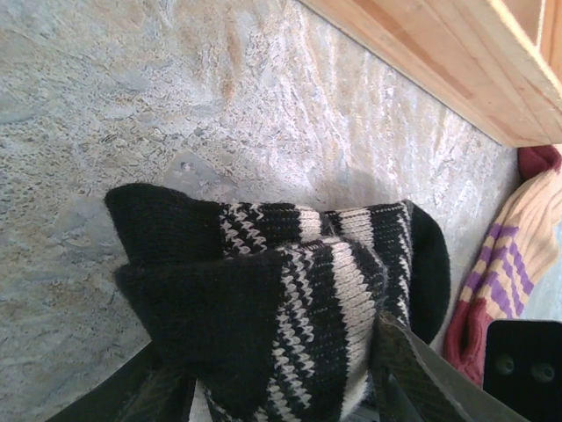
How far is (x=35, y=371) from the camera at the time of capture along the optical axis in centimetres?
8.4

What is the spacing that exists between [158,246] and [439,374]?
6.3 centimetres

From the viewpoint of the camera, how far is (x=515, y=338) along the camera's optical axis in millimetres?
157

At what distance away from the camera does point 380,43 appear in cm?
14.4

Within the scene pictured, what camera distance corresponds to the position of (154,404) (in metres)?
0.063

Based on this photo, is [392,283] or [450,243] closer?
[392,283]

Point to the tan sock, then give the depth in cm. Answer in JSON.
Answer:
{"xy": [505, 264], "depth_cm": 22.5}

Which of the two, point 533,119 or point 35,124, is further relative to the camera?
point 533,119

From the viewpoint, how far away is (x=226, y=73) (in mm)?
111

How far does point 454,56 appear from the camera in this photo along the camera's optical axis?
0.145 metres

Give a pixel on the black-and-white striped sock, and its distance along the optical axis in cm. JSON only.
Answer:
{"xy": [299, 300], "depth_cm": 7.8}

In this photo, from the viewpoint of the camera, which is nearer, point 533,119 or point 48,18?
point 48,18

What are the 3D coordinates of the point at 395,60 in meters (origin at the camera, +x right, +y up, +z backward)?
(0.052, 0.069, -0.155)

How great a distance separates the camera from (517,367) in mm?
152

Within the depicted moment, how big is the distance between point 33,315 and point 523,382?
0.185 m

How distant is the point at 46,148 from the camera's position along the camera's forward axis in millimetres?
83

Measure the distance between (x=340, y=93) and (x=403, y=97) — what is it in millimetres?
46

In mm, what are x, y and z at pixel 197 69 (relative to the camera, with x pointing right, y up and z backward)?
(-25, 44, -105)

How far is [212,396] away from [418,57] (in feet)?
0.498
